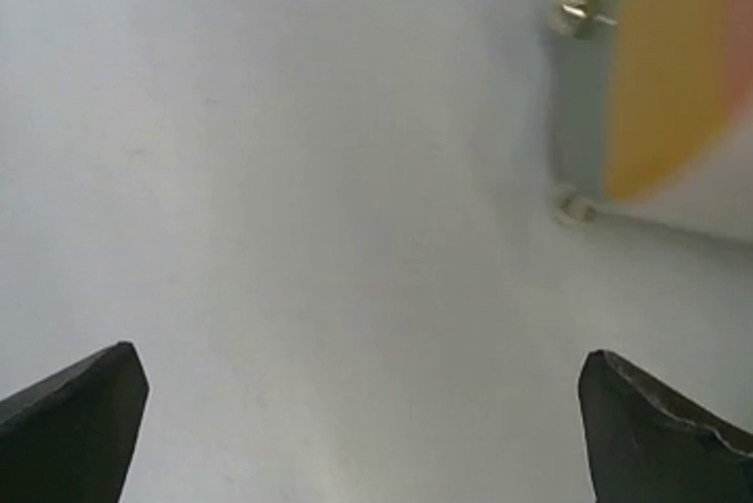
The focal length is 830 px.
Q1. Is the shiny metal stud at (575, 11) at a distance of less than 40 centimeters from the tips of the gripper fingers?
A1. yes

